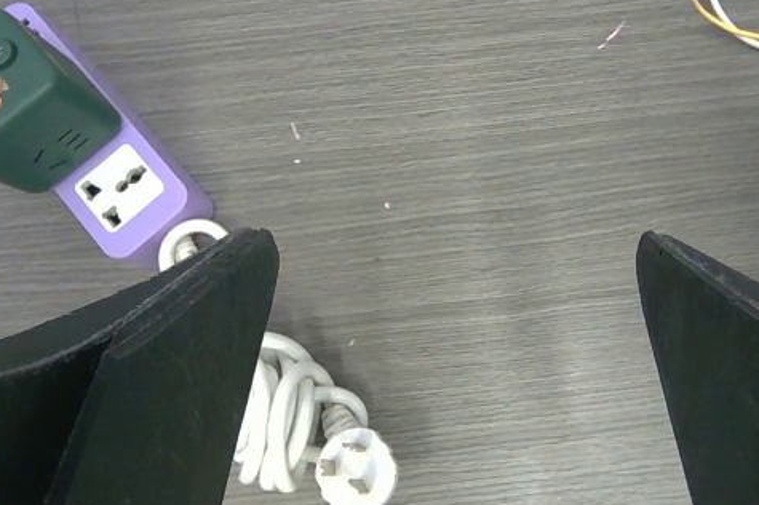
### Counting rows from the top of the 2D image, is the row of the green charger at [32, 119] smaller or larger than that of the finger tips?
Smaller.

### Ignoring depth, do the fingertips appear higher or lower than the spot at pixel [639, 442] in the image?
Higher.

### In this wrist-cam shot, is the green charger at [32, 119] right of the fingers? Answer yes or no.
no

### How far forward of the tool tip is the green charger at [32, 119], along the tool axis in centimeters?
10.5 cm forward.

